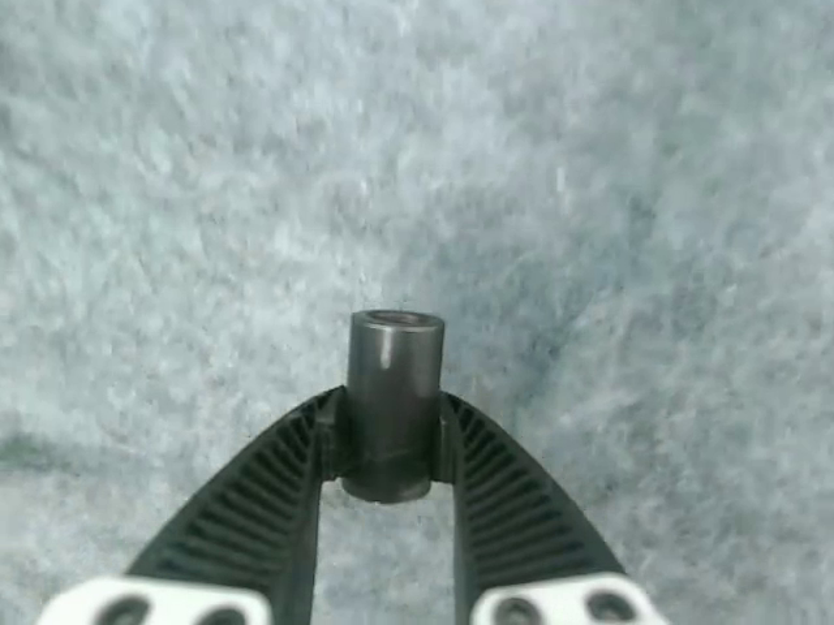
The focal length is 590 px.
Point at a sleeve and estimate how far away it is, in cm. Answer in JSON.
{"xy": [394, 366], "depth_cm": 11.0}
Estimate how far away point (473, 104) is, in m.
0.14
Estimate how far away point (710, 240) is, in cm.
14.6
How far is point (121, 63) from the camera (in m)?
0.14
